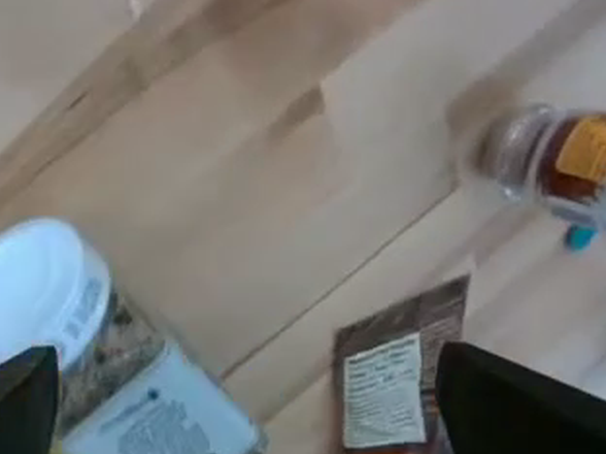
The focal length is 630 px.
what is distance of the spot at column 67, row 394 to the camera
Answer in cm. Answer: about 14.7 centimeters
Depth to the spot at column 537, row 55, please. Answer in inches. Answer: about 10.3 inches
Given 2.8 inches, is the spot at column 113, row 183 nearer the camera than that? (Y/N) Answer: N
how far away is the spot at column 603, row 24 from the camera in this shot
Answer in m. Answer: about 0.276 meters
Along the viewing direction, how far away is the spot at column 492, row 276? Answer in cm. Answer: about 32.9 centimeters
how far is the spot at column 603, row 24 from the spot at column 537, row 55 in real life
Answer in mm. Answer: about 36 millimeters
